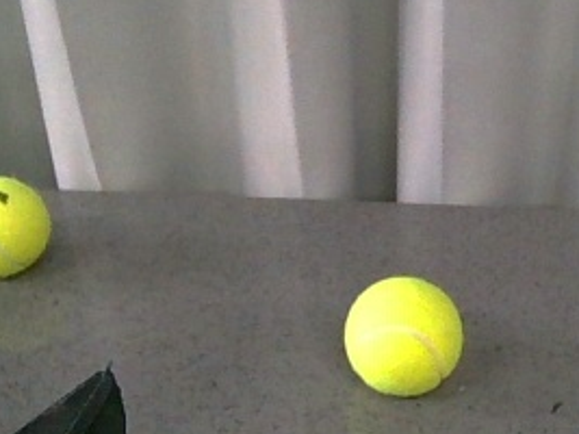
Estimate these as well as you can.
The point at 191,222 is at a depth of seventy centimetres.
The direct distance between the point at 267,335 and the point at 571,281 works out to twenty-two centimetres.
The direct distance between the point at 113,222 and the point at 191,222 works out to six centimetres.
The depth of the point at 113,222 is seventy-one centimetres.
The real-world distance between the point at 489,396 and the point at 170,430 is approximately eighteen centimetres.
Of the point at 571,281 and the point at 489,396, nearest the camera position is the point at 489,396.
